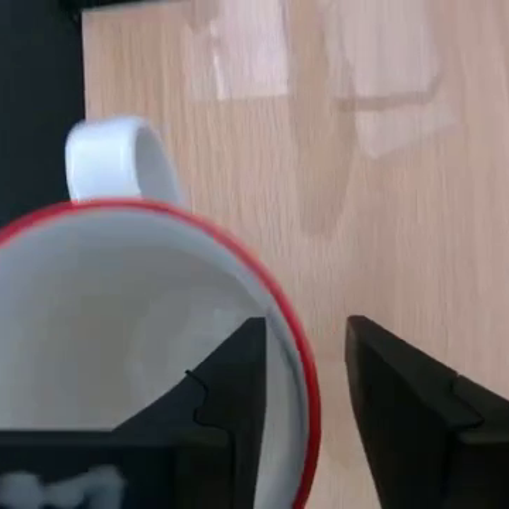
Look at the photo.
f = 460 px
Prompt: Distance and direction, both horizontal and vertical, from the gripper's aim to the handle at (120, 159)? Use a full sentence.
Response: Before approaching the handle at (120, 159), the arm must first move 1.7 in to the left and 1.5 in up.

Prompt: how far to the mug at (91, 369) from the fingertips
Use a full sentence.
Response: The gap between the jaw tips and the mug at (91, 369) is about 2.7 in.

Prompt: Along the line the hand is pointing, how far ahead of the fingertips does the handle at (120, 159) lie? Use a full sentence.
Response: For the fingertips to be even with the handle at (120, 159), the arm must advance 0.7 in.

